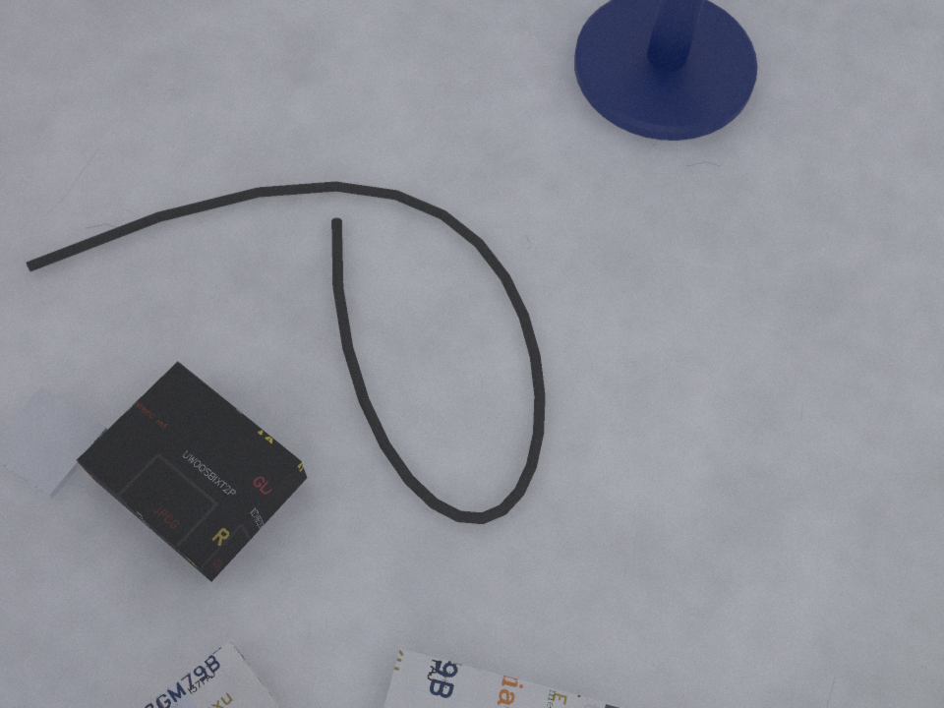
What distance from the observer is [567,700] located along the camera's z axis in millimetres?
554

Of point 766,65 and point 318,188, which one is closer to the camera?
point 318,188

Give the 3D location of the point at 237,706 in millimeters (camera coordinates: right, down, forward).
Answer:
(-114, 171, 534)

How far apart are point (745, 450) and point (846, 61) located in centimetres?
30.0

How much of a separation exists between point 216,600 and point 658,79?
428mm

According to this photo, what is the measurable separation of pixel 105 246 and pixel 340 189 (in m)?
0.15

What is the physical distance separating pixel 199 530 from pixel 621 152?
0.36 m

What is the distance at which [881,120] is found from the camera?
0.73m

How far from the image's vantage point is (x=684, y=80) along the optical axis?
2.376 ft

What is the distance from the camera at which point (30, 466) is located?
610 millimetres

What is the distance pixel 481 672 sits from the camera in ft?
1.83

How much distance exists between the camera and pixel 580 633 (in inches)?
22.94

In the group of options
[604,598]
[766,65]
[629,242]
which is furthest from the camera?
[766,65]

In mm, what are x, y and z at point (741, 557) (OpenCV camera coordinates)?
(148, 111, 602)

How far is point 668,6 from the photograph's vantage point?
0.68 m

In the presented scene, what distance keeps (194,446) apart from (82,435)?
0.07 m

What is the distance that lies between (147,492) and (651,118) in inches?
15.24

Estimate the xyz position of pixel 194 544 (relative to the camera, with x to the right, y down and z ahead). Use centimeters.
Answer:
(-14.4, 9.8, 56.9)

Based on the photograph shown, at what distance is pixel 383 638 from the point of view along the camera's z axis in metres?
0.58

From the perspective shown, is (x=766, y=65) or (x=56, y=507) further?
(x=766, y=65)

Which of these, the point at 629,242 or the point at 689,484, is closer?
the point at 689,484

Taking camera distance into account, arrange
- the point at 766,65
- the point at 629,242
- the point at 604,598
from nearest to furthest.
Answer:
the point at 604,598 → the point at 629,242 → the point at 766,65

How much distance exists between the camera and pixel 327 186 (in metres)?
0.69
